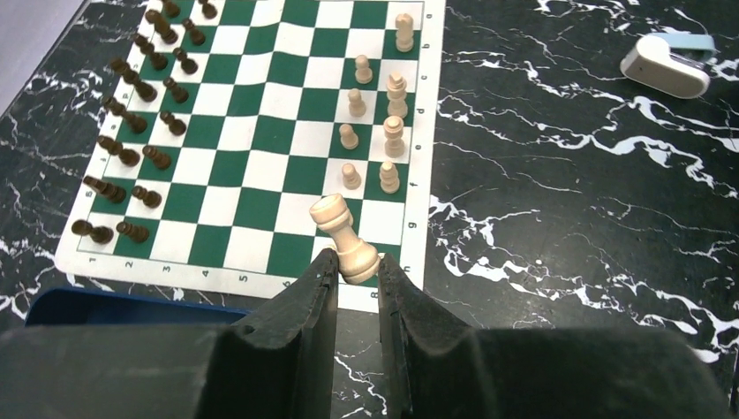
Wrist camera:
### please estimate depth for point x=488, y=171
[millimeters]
333

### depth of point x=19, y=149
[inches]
15.2

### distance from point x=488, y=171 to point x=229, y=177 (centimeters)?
23.4

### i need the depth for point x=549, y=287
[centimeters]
29.8

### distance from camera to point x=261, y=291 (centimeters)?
31.5

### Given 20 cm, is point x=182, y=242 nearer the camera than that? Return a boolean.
false

